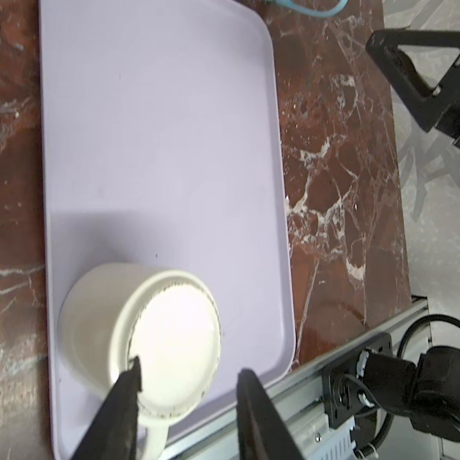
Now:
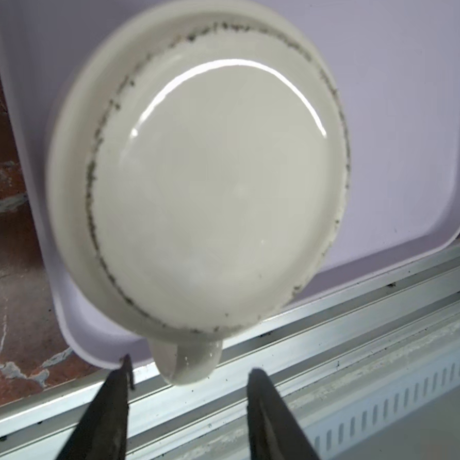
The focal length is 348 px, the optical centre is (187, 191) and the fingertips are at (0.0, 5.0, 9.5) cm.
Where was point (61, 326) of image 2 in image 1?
[54, 449]
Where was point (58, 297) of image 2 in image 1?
[54, 426]
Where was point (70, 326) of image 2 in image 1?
[58, 447]
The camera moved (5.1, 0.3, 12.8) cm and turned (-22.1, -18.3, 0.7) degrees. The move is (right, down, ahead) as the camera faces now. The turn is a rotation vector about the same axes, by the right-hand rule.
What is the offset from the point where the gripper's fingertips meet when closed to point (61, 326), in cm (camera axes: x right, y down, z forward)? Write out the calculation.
Match in image 1: (54, 449)
Lens distortion: small
Without the rotation = (54, 449) rotated by (22.1, 18.3, -0.7) degrees = (185, 273)
Disparity in x = 185 - 61 = 124 px
Pixels from centre = 185 - 187 = -2 px
Depth = (focal length * move right - pixels from centre * move ahead) / disparity = (348 * 5.1 - (-2) * 12.8) / 124 = (1774.8 - (-25.6)) / 124 = 1800.4 / 124 = 14.5 cm
Right of the camera ≈ -5.2 cm
Down from the camera ≈ 5.3 cm
From the fingertips = (right, down, depth) - fingertips = (-5.2, 5.3, 14.5) - (0.0, 5.0, 9.5) = (-5.2, 0.3, 5.0) cm
If I closed now, would that point be between the fingertips? no
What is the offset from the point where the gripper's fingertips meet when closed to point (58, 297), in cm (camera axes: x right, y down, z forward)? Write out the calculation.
Match in image 1: (54, 426)
Lens distortion: small
Without the rotation = (54, 426) rotated by (22.1, 18.3, -0.7) degrees = (184, 257)
Disparity in x = 184 - 58 = 126 px
Pixels from centre = 184 - 187 = -3 px
Depth = (focal length * move right - pixels from centre * move ahead) / disparity = (348 * 5.1 - (-3) * 12.8) / 126 = (1774.8 - (-38.4)) / 126 = 1813.2 / 126 = 14.4 cm
Right of the camera ≈ -5.4 cm
Down from the camera ≈ 4.1 cm
From the fingertips = (right, down, depth) - fingertips = (-5.4, 4.1, 14.4) - (0.0, 5.0, 9.5) = (-5.4, -0.9, 4.9) cm
If I closed now, would that point be between the fingertips? no
